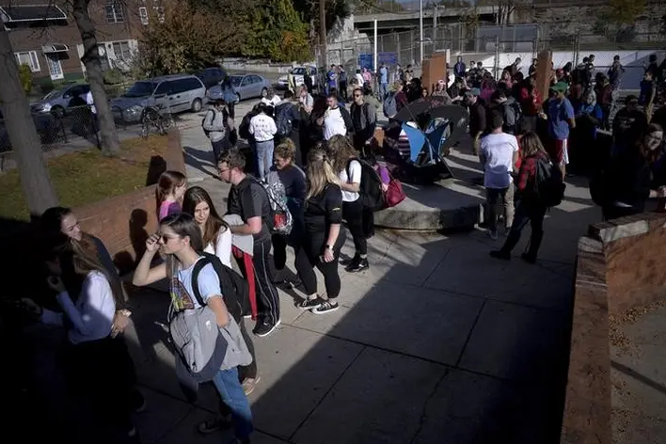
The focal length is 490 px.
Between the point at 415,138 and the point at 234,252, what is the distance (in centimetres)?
479

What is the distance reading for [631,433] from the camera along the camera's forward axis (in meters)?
3.77

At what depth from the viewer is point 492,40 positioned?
2990 cm

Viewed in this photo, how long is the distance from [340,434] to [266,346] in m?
1.40

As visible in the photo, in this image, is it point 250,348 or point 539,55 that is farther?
point 539,55

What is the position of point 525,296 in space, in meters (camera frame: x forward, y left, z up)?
(5.43, -2.15, -0.84)

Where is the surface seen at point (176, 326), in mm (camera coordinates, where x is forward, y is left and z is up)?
(3080, 981, -658)

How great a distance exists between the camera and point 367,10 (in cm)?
5452

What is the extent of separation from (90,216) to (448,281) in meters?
4.42

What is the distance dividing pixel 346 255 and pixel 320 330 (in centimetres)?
193

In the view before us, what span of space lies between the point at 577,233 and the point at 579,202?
1405 mm

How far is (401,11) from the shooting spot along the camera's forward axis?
5556cm

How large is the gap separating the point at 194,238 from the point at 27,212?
596cm

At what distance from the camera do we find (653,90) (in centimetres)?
1279

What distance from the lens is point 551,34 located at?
35.1 m

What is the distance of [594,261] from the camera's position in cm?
420

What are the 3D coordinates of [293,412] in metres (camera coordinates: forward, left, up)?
(3.98, 0.33, -1.55)

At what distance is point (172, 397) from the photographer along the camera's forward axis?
169 inches

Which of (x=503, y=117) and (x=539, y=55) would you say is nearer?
(x=503, y=117)

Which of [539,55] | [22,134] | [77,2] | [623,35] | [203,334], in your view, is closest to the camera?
[203,334]

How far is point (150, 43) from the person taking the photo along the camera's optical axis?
2837cm

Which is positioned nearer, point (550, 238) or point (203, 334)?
point (203, 334)

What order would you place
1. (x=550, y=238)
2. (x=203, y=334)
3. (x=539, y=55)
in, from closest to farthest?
(x=203, y=334)
(x=550, y=238)
(x=539, y=55)
